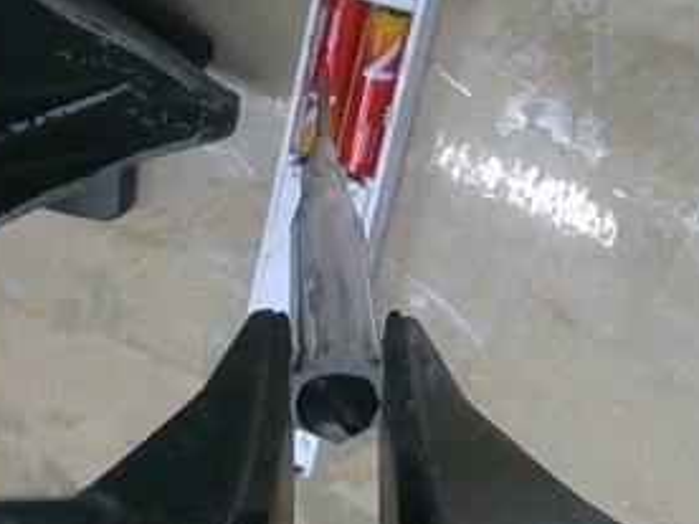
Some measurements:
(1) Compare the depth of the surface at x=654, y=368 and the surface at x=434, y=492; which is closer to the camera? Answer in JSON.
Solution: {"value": "surface at x=434, y=492"}
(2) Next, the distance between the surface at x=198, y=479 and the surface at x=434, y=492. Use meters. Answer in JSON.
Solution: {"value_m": 0.020}
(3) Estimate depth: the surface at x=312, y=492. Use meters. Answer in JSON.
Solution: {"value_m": 0.325}
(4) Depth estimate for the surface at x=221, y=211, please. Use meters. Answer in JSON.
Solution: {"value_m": 0.302}
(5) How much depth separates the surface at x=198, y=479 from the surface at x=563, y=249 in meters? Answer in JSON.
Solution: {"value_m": 0.188}
